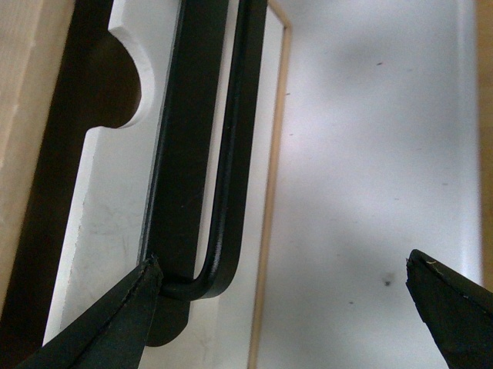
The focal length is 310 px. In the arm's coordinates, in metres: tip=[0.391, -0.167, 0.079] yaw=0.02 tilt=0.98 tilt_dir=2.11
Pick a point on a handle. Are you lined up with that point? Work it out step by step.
Handle: pixel (232, 154)
Where the gripper would land if lowered vertically: (383, 269)
Error right in the image ≈ -0.015 m
Error up in the image ≈ 0.037 m
Image right, in the arm's axes = (cos(yaw), sin(yaw)) = (cos(0.02), sin(0.02)) = (1.000, 0.020)
Image up, in the arm's axes = (-sin(yaw), cos(yaw)) = (-0.020, 1.000)
Move = error right × image right + error up × image up = -0.015 × (1.000, 0.020) + 0.037 × (-0.020, 1.000) = (-0.016, 0.037) m
New position = tip + move = (0.391, -0.167) + (-0.016, 0.037) = (0.375, -0.130) m
Distance to move = √((-0.016)² + 0.037²) = 0.040 m
Lined up (within 0.02 m)? 0.040 ≥ 0.02, so no
